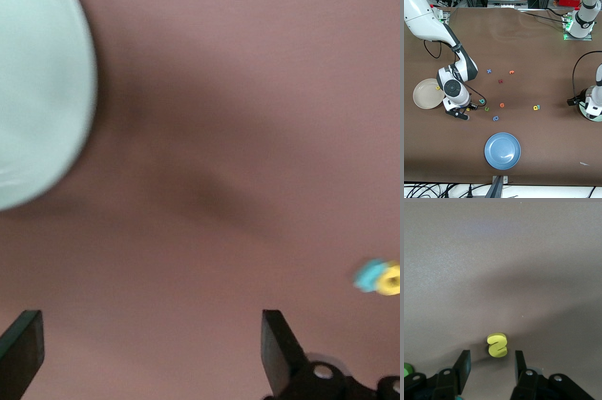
What's the distance from the claw tips to the green plate at (x=11, y=69)?
Answer:
180mm away.
